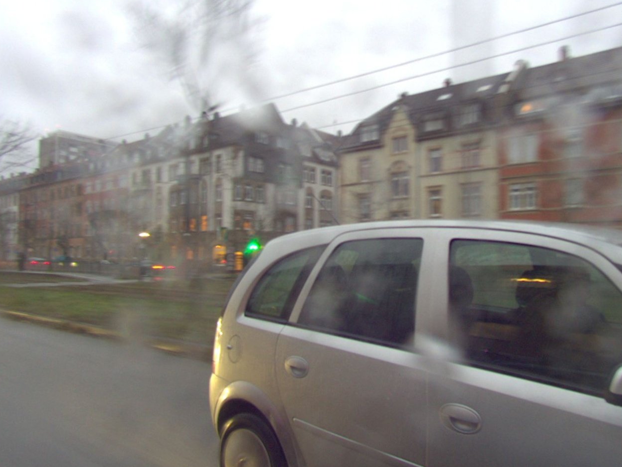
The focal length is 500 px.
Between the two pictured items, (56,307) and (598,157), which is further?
(598,157)

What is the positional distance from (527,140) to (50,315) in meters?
34.4

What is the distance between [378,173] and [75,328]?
125 ft

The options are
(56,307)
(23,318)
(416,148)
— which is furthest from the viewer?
(416,148)

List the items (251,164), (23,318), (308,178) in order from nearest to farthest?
(23,318)
(251,164)
(308,178)

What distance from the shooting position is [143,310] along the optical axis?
12709 millimetres

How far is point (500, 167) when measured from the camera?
1477 inches

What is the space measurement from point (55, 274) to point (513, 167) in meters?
38.0

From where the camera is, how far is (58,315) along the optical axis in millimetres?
11417

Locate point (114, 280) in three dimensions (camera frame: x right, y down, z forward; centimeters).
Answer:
(-1322, 308, 3484)

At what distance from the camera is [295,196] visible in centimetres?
6540

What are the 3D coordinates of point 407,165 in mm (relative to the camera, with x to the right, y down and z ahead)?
(8604, -5854, 43250)

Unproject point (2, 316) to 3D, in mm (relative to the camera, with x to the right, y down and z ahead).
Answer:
(-7271, 1919, 12392)

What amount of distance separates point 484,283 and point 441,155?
41.2 m

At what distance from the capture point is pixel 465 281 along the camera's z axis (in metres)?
1.90

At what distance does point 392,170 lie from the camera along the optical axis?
1742 inches

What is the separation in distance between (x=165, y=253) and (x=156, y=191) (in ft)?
29.5

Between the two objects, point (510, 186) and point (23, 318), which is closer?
point (23, 318)

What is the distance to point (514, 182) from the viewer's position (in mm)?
36606

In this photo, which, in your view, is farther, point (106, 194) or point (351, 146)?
point (106, 194)

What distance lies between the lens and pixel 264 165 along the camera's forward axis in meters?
63.0

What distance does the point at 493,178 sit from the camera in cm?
3788

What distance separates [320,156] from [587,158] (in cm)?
4234
